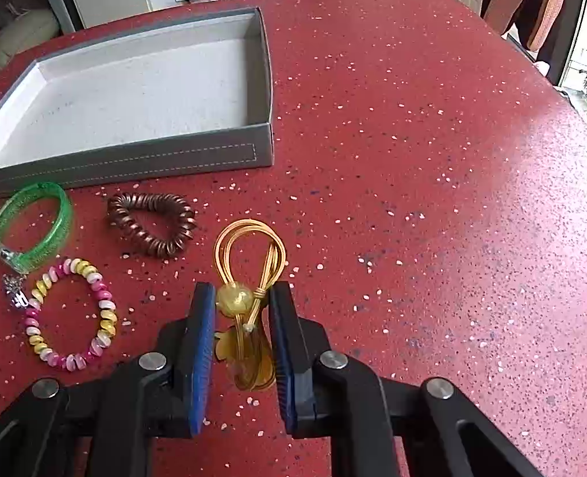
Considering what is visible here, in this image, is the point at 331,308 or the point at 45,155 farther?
the point at 45,155

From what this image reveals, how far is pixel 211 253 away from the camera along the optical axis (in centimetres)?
19.7

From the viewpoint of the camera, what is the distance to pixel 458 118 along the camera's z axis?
0.255 m

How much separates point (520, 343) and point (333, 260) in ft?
0.391

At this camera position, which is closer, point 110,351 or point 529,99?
point 110,351

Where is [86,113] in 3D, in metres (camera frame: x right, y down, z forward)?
(-0.192, -0.116, 0.275)

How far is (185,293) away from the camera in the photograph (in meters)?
0.184

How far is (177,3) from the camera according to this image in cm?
112.0

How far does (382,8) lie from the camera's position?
383mm

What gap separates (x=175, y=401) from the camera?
2.63 inches

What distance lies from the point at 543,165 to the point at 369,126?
0.486ft

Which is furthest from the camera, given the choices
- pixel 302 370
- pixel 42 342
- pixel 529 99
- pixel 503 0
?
pixel 503 0

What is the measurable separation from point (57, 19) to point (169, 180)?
118.6 cm

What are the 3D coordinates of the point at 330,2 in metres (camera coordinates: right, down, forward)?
(0.062, -0.311, 0.397)

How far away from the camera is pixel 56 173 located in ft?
0.688

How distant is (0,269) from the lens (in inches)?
7.48

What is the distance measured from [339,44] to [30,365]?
15.09 inches

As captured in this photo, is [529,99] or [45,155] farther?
[529,99]

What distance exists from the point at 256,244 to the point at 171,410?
5.49 inches

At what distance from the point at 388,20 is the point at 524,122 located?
21.4cm

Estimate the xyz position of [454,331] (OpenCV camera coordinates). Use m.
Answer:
(0.085, 0.049, 0.167)

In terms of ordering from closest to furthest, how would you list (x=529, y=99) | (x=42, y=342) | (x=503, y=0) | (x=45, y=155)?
1. (x=42, y=342)
2. (x=45, y=155)
3. (x=529, y=99)
4. (x=503, y=0)

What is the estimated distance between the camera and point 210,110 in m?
0.265
